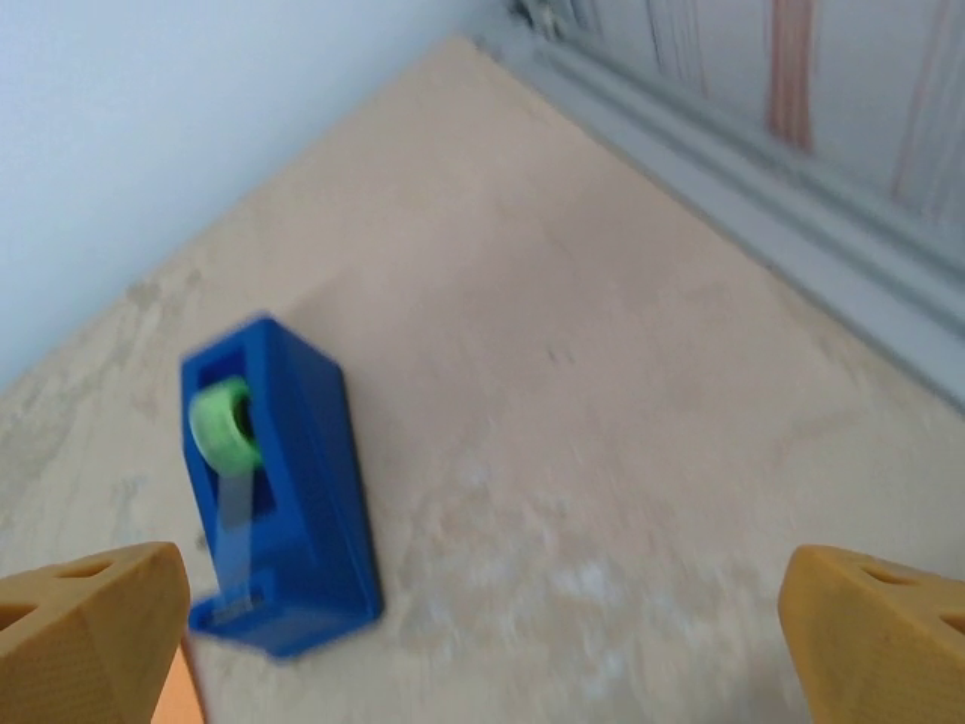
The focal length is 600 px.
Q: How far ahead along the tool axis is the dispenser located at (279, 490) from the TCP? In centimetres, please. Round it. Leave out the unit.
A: 14
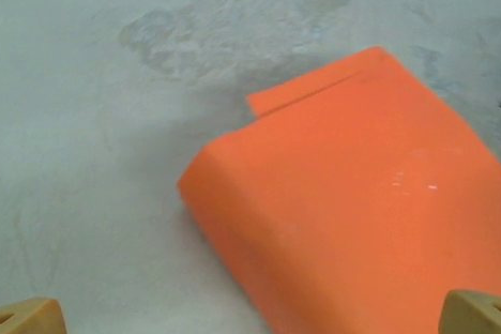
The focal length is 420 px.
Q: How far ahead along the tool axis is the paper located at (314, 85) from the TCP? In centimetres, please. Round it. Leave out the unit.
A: 18
